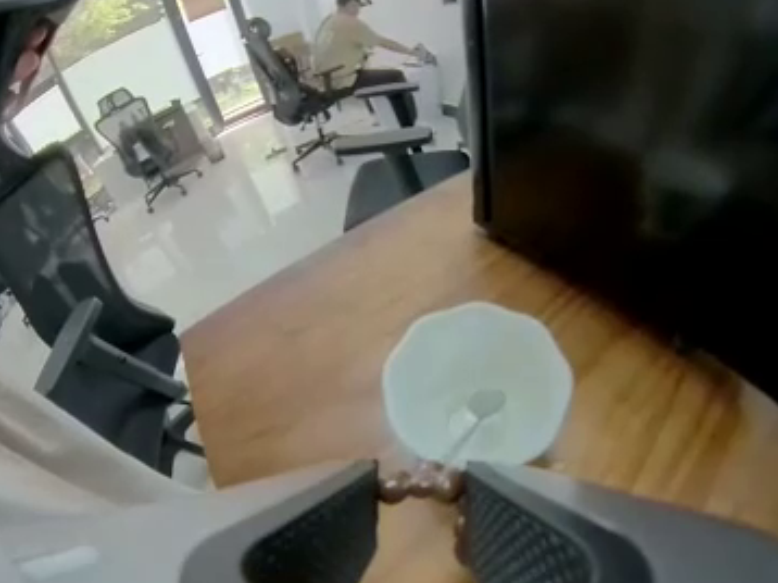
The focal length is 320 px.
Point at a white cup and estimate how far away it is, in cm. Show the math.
Position in the image: (544, 349)
Opposite edges: (381, 386), (572, 380)
Size in pixels = sqrt((572 - 381)**2 + (386 - 380)**2) = 191 px
Actual size ~ 10.6 cm
Distance = focal length * actual size / size in pixels = 320 * 10.6 / 191 = 17.8 cm
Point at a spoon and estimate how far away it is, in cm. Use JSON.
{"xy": [485, 403], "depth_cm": 19.7}
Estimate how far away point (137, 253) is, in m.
2.37
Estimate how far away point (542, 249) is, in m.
0.32
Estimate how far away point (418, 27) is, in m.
2.37
